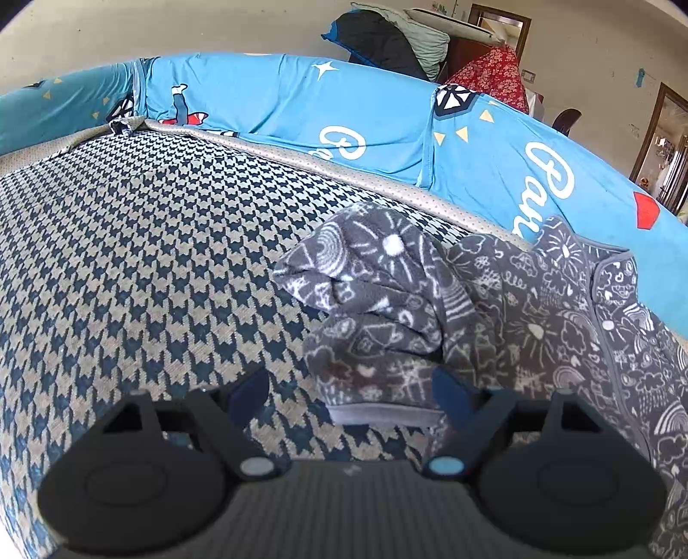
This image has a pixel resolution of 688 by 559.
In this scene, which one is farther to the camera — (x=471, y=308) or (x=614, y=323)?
(x=614, y=323)

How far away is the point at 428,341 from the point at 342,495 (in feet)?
0.523

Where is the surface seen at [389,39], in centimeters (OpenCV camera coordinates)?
(16.4, -111.2, 104.7)

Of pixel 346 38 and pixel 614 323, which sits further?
pixel 346 38

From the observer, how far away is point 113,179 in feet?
1.095

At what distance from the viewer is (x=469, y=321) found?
0.653 ft

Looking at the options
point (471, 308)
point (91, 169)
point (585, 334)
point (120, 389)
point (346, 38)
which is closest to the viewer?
point (120, 389)

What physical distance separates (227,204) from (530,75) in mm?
4083

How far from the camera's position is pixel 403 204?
0.407 metres

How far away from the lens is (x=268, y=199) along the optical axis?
343 mm

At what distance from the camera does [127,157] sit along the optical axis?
38.3 centimetres

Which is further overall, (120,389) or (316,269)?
(316,269)

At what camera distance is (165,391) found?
0.518 feet

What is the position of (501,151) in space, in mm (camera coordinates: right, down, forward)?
(199, -193, 361)

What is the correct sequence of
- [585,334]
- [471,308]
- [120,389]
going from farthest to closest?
[585,334], [471,308], [120,389]

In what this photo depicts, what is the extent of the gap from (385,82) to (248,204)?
0.270 metres

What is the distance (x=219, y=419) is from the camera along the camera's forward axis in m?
0.075

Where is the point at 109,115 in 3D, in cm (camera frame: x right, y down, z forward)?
(-55.0, -41.1, 48.1)

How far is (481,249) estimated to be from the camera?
0.960 ft

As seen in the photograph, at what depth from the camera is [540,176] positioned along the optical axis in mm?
349

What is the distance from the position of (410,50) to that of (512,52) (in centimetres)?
44.6

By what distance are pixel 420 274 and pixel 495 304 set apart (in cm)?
7.6

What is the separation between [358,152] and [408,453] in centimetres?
40.3
